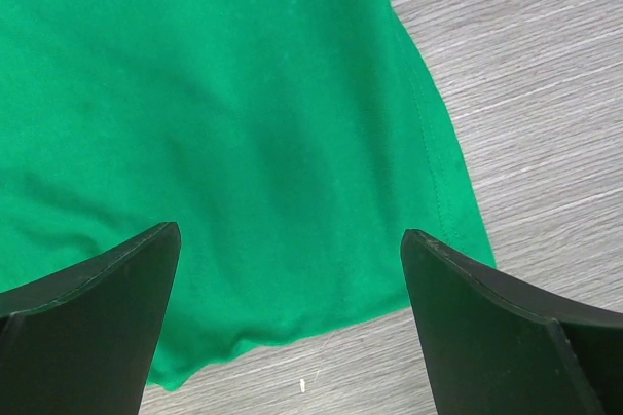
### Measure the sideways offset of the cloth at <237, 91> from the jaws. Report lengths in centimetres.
left by 2.7

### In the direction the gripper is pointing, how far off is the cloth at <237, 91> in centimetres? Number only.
8.6

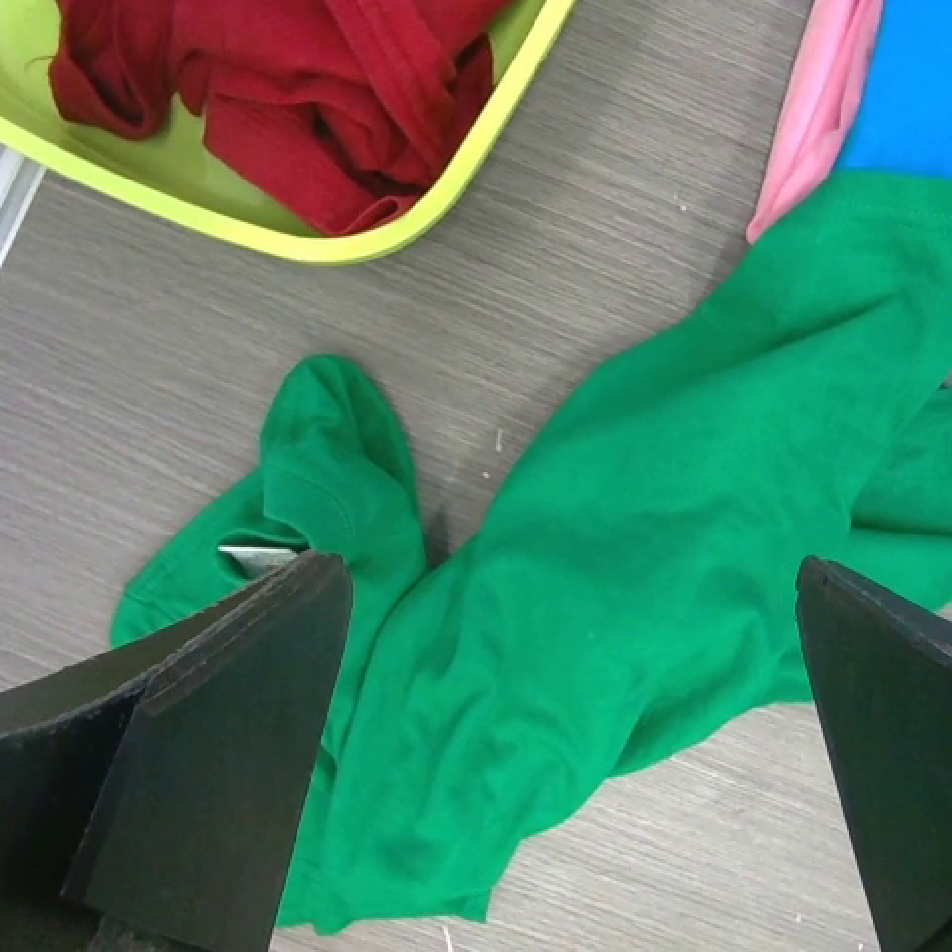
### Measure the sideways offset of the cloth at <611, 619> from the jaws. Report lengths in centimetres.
right by 1.3

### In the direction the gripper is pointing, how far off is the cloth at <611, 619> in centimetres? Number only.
7.9

